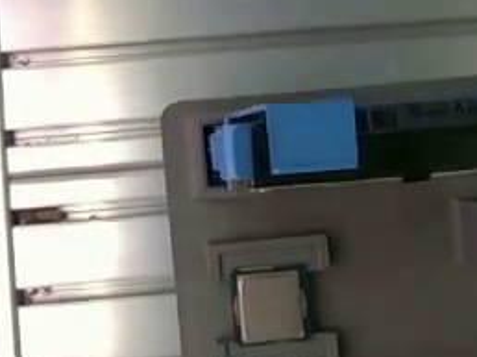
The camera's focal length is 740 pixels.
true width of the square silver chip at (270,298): 0.033 meters
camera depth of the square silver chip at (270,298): 0.350 meters
